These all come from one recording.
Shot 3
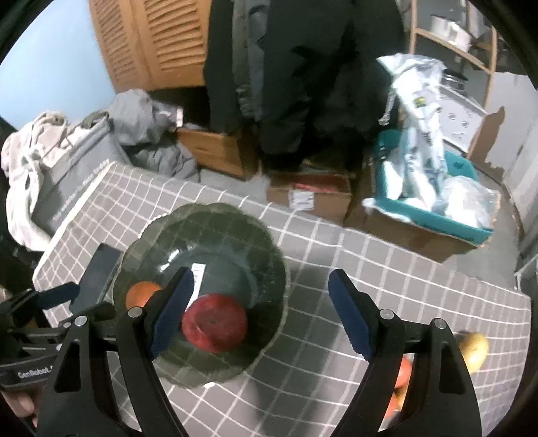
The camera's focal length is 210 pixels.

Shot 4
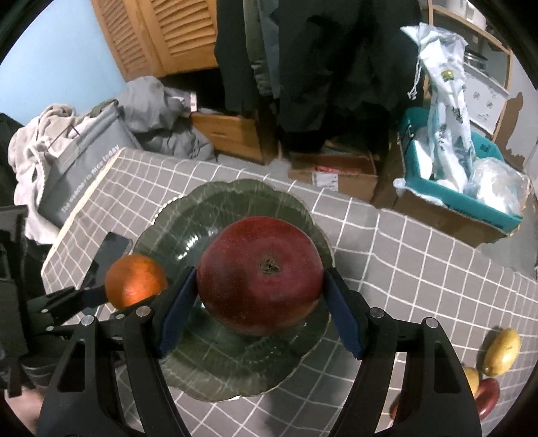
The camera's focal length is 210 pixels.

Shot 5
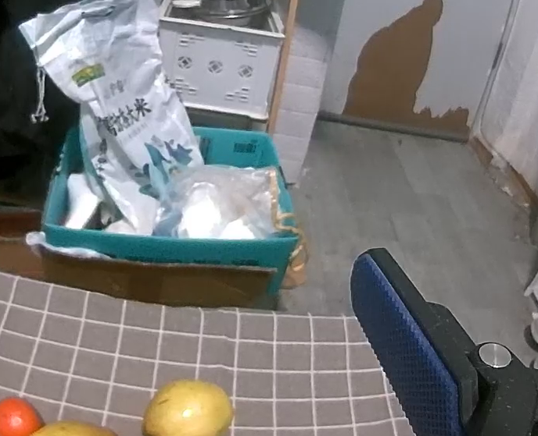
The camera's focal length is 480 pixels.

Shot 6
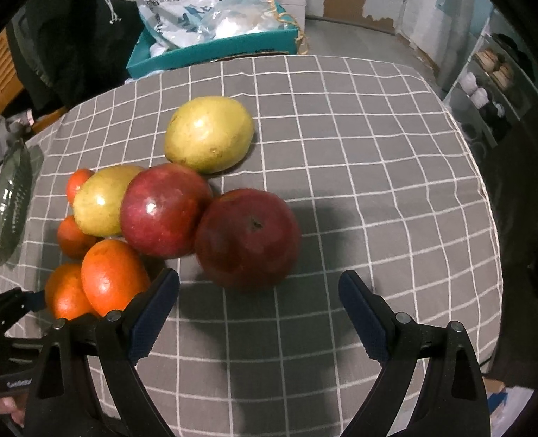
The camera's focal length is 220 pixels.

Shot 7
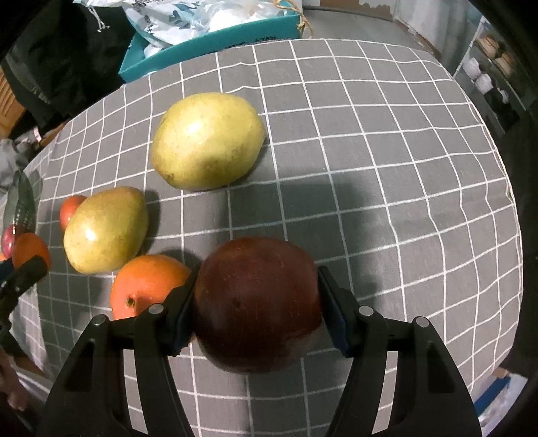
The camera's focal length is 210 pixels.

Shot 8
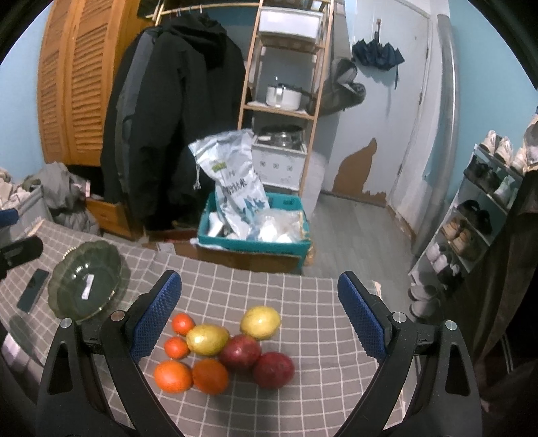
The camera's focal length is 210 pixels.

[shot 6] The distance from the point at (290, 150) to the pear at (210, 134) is 85mm.
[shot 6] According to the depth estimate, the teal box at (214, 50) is 306mm from the camera.
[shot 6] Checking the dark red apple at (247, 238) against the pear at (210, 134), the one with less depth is the dark red apple.
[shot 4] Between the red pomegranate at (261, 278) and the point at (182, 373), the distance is 207mm.
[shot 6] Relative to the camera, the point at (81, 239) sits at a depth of 145mm.
